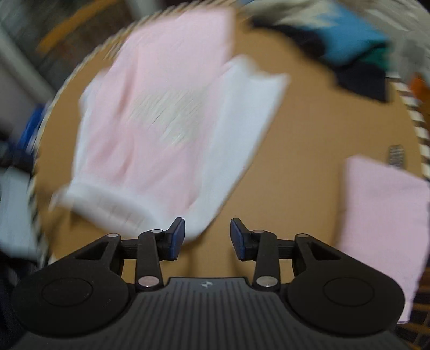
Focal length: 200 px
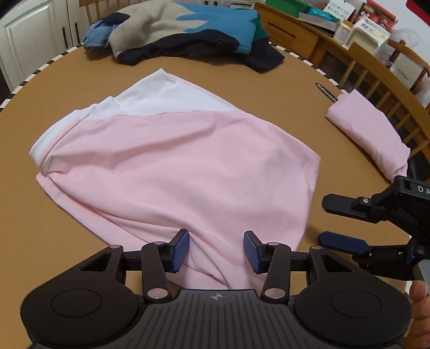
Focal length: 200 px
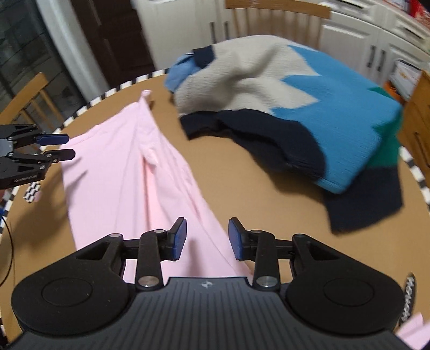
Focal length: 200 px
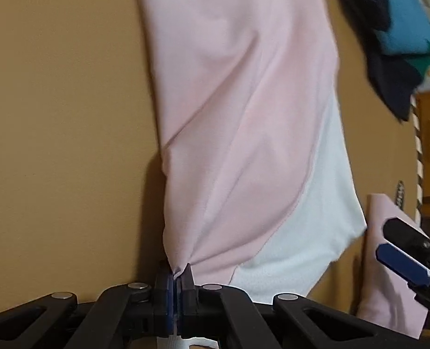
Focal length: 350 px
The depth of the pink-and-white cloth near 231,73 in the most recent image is 7.8 inches.
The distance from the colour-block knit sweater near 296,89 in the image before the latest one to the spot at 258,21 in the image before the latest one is 28.1 inches.
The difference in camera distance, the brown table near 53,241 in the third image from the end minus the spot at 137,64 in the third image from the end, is -6.2 inches.
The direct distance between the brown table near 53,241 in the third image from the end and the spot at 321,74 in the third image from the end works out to 25.1 inches.
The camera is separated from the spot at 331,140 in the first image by 9.4 inches.
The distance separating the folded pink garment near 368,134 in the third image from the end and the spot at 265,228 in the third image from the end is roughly 11.4 inches.
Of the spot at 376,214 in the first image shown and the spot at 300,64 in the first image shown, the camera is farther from the spot at 300,64 in the first image shown.
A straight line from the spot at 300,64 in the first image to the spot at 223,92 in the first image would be 6.6 inches long.
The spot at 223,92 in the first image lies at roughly 11.3 inches from the camera.
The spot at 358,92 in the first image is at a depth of 9.6 inches.
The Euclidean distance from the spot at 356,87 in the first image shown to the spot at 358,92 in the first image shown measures 0.3 inches.
